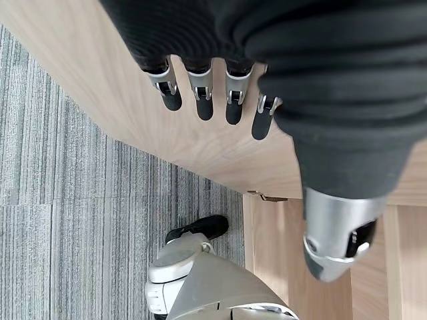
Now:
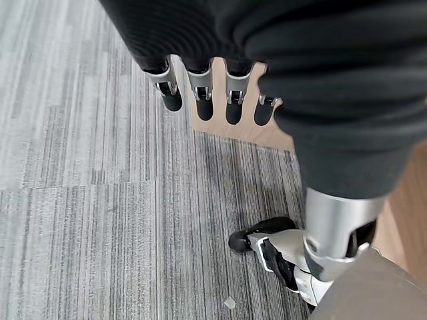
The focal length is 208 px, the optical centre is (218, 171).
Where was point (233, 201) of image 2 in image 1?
[144, 229]
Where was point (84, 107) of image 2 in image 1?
out of view
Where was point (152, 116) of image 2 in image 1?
[52, 124]
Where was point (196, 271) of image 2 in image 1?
[94, 299]
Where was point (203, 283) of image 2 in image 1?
[102, 311]
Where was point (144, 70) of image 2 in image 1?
on the gripper
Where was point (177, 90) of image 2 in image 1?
on the gripper
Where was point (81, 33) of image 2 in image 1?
out of view
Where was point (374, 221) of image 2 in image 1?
on the gripper
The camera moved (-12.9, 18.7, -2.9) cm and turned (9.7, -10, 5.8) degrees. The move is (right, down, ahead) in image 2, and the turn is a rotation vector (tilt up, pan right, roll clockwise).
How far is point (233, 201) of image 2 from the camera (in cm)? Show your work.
Match in image 1: (144, 229)
Lens distortion: small
Corrected for the turn = (144, 229) rotated by (-9.7, 10, -5.8) degrees = (187, 271)
Shift in y = 271 - 201 = 70 px
Pixels from centre = 271 - 171 = 100 px
Depth = (focal length * move down - pixels from centre * move ahead) / shift = (208 * 18.7 - 100 * (-2.9)) / 70 = (3889.6 - (-290)) / 70 = 4179.6 / 70 = 59.7 cm
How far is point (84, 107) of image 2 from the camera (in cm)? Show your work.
Match in image 1: out of view, so can't triangulate
Depth by eye: about 64.2 cm
